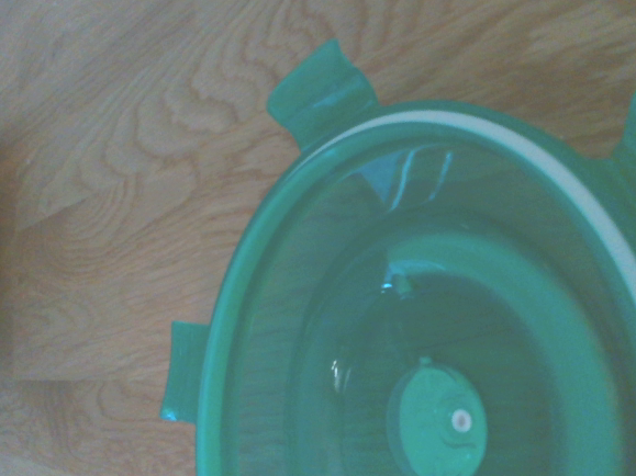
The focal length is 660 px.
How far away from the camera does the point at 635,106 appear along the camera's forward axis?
0.152 meters

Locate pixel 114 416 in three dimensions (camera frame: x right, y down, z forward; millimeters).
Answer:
(-104, 92, 346)

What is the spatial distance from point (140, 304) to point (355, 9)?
0.183 m

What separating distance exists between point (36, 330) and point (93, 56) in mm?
181

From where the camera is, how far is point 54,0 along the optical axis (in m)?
0.434

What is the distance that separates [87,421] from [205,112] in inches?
7.58

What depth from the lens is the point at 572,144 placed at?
0.162m

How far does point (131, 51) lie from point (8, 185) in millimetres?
204

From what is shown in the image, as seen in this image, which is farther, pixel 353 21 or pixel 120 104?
pixel 120 104

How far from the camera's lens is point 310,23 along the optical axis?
238 millimetres

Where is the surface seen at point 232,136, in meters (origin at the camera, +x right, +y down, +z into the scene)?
(-0.035, -0.042, 0.273)

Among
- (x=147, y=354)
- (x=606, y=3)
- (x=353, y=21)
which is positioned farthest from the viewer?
(x=147, y=354)

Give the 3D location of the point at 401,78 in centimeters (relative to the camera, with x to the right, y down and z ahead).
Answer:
(2.5, -4.9, 20.3)

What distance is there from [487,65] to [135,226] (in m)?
0.211

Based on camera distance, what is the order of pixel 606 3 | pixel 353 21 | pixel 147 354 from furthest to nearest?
1. pixel 147 354
2. pixel 353 21
3. pixel 606 3

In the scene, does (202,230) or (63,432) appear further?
(63,432)

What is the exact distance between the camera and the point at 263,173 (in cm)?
25.6

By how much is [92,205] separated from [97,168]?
0.83 inches

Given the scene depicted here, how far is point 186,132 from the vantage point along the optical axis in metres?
0.301

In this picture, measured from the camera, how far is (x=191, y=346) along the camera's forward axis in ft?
0.955

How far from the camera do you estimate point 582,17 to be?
0.527 feet

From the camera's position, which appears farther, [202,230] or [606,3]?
[202,230]

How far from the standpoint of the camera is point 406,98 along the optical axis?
20.0 cm
